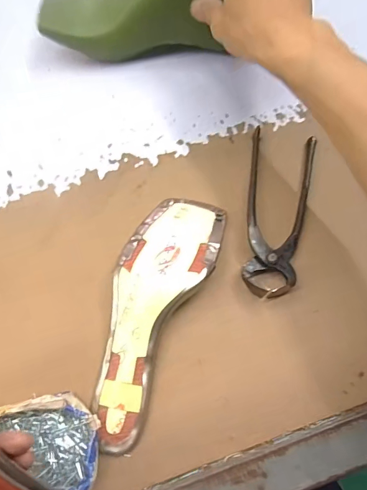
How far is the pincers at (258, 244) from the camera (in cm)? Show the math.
Edge pixels: (309, 137), (286, 293)
True span ≈ 14.6 cm
Span in the image = √((309 − 286)² + (293 − 137)²) = 158 px
Focal length ≈ 380 px
Distance from the camera = focal length × true span ÷ span in the image = 380 × 14.6 ÷ 158 = 35.1 cm
